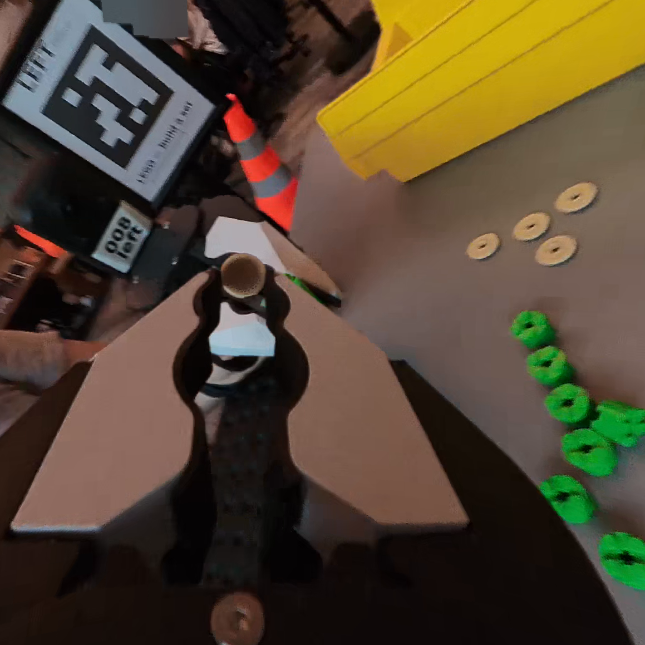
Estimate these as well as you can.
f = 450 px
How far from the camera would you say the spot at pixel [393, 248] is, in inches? About 14.3 inches
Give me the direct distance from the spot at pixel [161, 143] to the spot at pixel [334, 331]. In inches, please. About 28.9 inches
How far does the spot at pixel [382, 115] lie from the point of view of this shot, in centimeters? About 33.0 centimeters
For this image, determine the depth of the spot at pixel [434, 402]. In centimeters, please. About 9.0 centimeters
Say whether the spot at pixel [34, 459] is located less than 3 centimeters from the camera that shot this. No
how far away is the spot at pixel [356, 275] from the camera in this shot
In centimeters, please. About 37.8 centimeters
